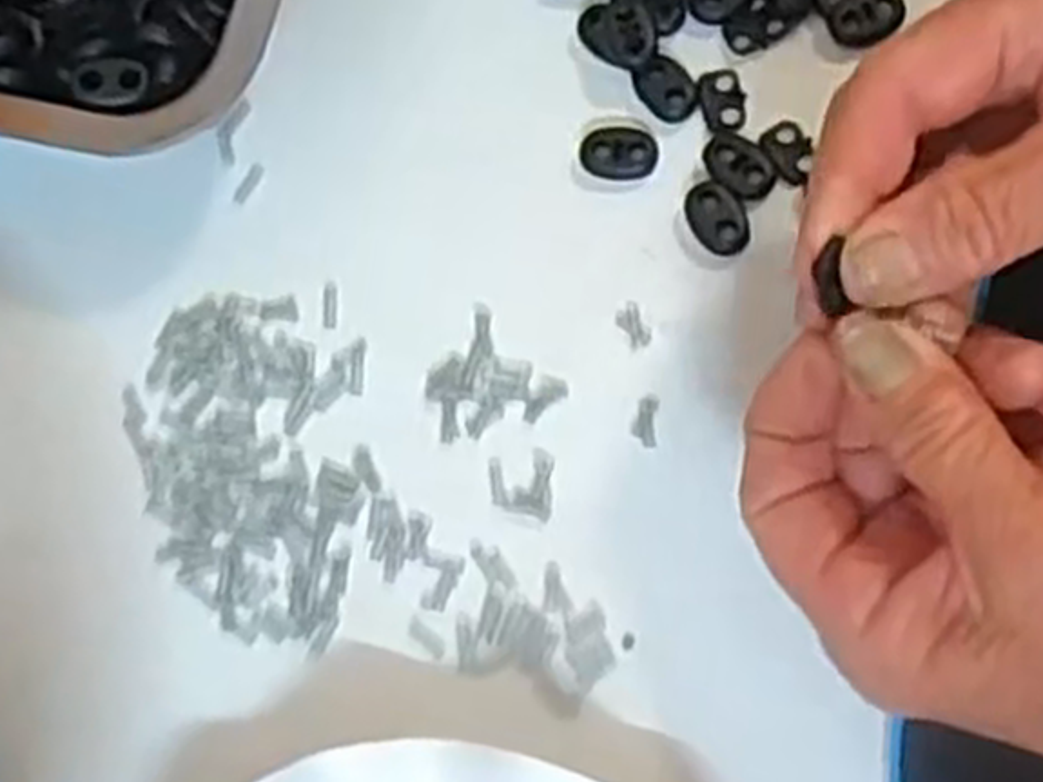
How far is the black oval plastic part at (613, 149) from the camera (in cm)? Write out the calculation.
Edge pixels: (577, 152), (659, 152)
Real size ≈ 2.3 cm
Size in pixels = 659 − 577 = 82 px
Focal length ≈ 1450 px
Distance = focal length × real size / size in pixels = 1450 × 2.3 / 82 = 40.7 cm
